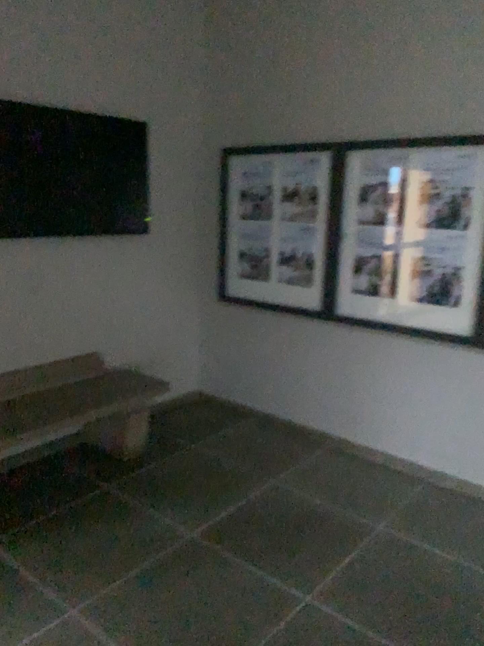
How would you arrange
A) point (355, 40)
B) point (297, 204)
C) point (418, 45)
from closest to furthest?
point (418, 45)
point (355, 40)
point (297, 204)

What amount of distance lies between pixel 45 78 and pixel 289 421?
2.75 metres

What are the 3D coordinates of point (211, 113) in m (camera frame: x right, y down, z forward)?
(-0.22, -1.51, 4.05)

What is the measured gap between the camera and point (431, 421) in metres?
3.29

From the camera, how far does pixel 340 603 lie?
2.27 metres

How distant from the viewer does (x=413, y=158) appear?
313cm

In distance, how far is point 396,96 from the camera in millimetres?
3139

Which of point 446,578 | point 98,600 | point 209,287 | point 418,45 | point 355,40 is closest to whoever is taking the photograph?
point 98,600

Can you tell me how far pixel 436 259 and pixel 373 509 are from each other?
1442mm

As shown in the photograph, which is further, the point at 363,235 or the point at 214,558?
the point at 363,235

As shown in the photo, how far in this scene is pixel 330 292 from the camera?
3631 mm

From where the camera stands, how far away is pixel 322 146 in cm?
350

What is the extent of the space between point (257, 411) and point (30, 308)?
1.85 metres

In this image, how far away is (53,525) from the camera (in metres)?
2.73

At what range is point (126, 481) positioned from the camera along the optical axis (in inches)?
124

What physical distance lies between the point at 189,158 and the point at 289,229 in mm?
971

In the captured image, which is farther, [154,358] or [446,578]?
[154,358]

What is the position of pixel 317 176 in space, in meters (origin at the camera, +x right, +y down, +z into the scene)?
(0.50, -0.91, 3.55)

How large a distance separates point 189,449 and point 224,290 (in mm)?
1269

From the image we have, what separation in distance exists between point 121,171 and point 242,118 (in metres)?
0.99

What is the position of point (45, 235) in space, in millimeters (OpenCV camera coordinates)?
(-1150, -477, 3191)

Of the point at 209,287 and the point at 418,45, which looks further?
the point at 209,287

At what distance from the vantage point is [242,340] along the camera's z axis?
13.8 ft
